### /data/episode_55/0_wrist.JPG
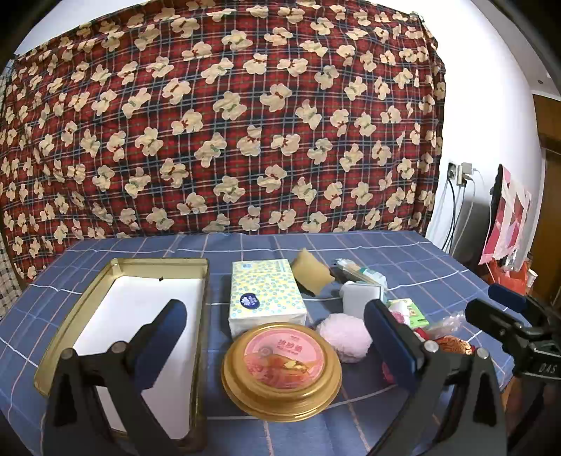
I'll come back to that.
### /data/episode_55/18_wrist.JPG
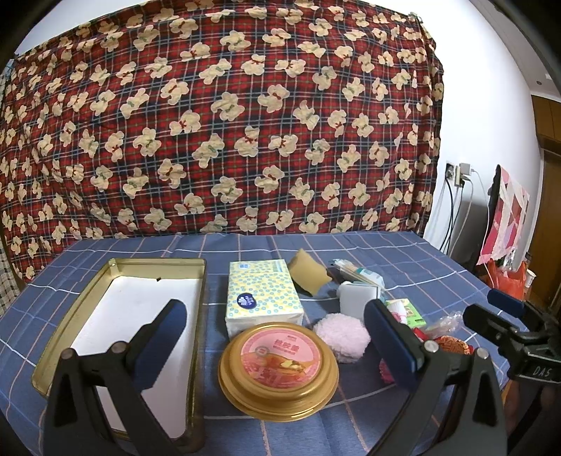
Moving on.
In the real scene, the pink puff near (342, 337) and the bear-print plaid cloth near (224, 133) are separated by 46.0cm, point to point.
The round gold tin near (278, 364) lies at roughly 16.9cm from the camera.
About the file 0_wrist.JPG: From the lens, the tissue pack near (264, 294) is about 26.1cm away.
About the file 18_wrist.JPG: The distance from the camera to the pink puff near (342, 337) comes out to 22.1cm.
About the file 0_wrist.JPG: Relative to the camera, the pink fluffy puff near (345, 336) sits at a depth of 22.2cm.
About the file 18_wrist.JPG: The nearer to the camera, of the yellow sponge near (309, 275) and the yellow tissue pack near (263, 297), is the yellow tissue pack.
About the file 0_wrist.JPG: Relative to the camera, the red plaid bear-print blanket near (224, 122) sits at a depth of 42.6cm.
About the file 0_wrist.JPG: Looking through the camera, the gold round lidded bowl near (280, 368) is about 16.5cm away.
